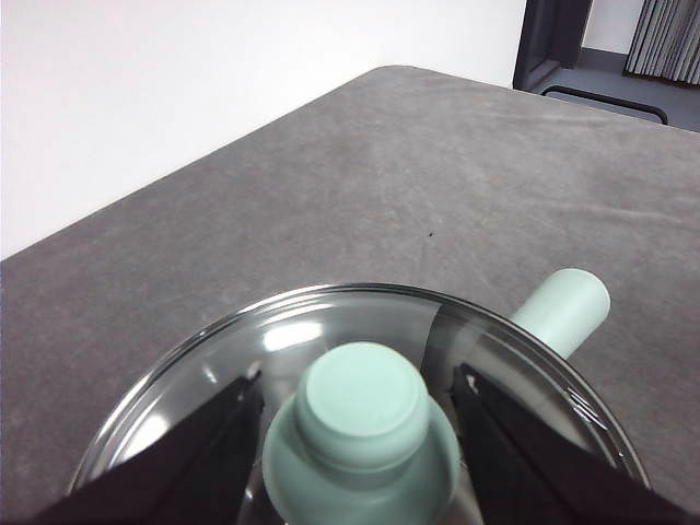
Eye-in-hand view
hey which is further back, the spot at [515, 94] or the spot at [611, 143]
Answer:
The spot at [515, 94]
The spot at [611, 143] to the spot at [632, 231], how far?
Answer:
About 17.8 cm
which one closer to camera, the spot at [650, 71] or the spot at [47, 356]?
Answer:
The spot at [47, 356]
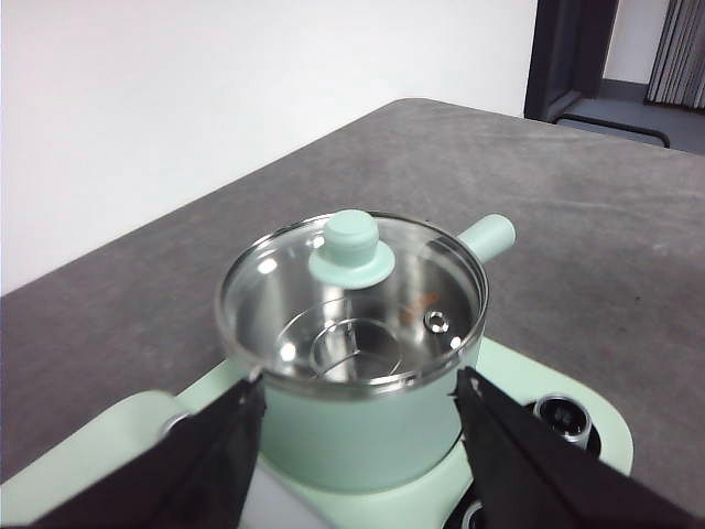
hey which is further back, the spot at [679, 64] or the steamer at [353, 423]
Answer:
The spot at [679, 64]
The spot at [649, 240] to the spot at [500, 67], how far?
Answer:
About 84.2 cm
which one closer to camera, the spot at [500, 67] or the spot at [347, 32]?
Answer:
The spot at [347, 32]
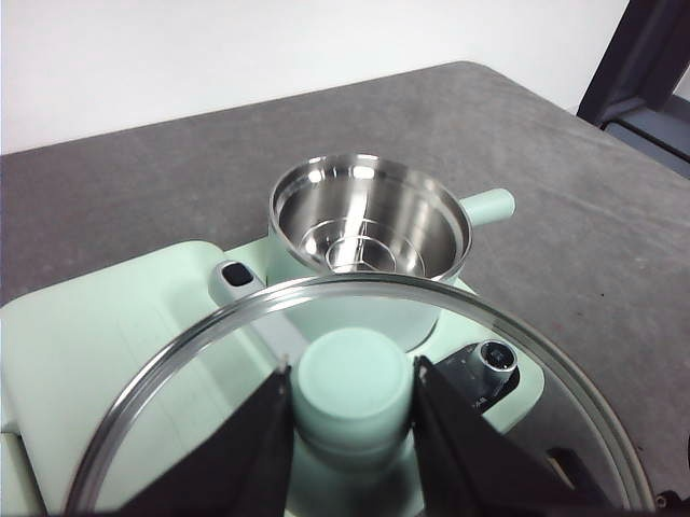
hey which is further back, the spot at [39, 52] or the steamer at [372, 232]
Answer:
The spot at [39, 52]
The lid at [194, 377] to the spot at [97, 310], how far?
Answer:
About 8.9 cm
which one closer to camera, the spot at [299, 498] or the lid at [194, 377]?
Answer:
The spot at [299, 498]
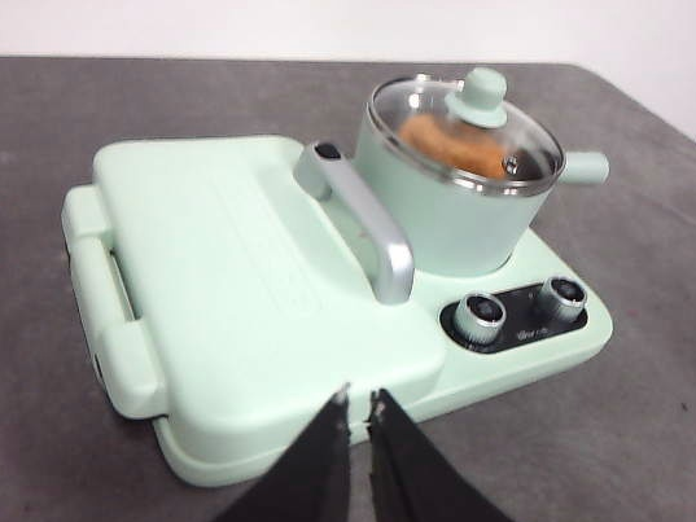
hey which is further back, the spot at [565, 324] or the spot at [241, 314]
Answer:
The spot at [565, 324]
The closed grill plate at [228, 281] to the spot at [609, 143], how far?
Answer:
About 68.8 cm
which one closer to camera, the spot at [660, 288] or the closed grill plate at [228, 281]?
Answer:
The closed grill plate at [228, 281]
